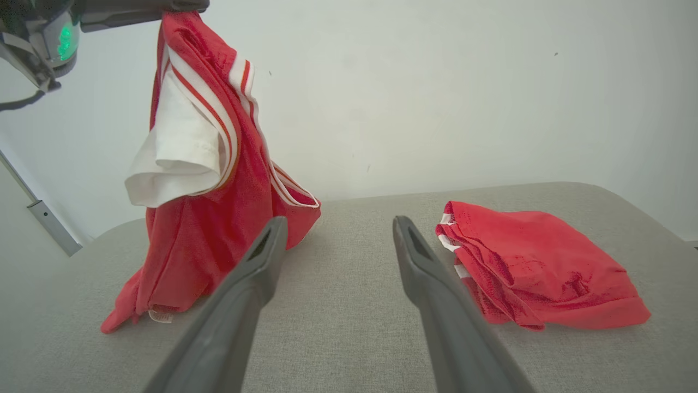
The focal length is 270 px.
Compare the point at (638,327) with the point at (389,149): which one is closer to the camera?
The point at (638,327)

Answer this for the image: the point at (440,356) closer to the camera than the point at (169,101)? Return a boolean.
True

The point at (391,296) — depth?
12 in

